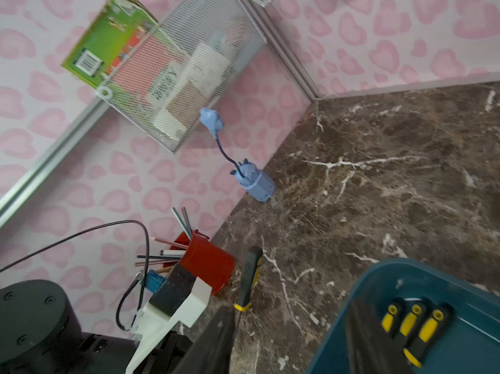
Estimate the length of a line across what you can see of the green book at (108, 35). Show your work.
True span ≈ 18.8 cm
Endpoints: (73, 74), (140, 2)
Apparent span = √((140 − 73)² + (74 − 2)²) = 98 px
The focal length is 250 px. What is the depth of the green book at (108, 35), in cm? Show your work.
Distance from the camera = focal length × true span / apparent span = 250 × 18.8 / 98 = 48.0 cm
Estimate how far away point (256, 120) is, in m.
0.748
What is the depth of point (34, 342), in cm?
16.3
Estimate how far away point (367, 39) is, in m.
0.523
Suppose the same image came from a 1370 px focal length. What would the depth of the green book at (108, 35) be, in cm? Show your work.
Distance from the camera = focal length × true span / apparent span = 1370 × 18.8 / 98 = 262.8 cm
